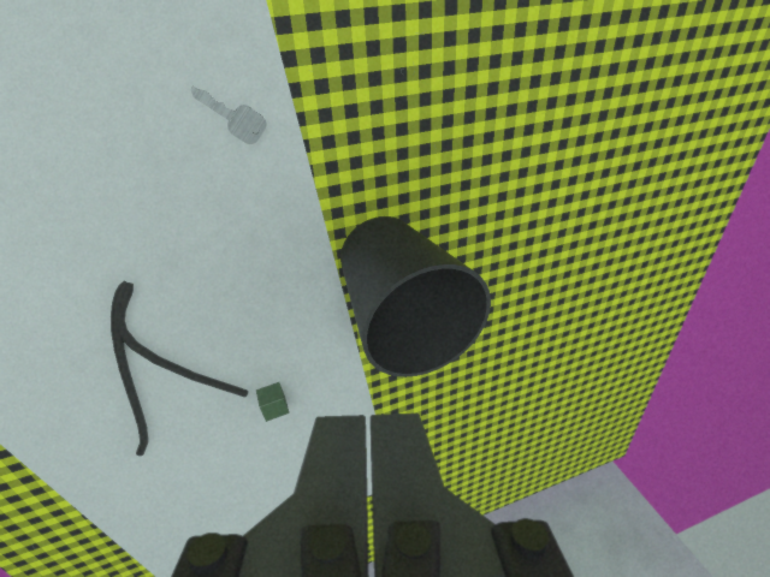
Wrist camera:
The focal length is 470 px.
Point (355, 81) lies ahead of the gripper tips, along the gripper axis, by 26 cm.
The left/right gap between the gripper fingers and the key at (236, 118) measures 7 cm to the left.
Before approaching point (355, 81), the arm must first move 0 cm to the left and 5 cm up.
In the gripper's frame, the key at (236, 118) sits relative to its pointing line, up or down, at 3 cm up.
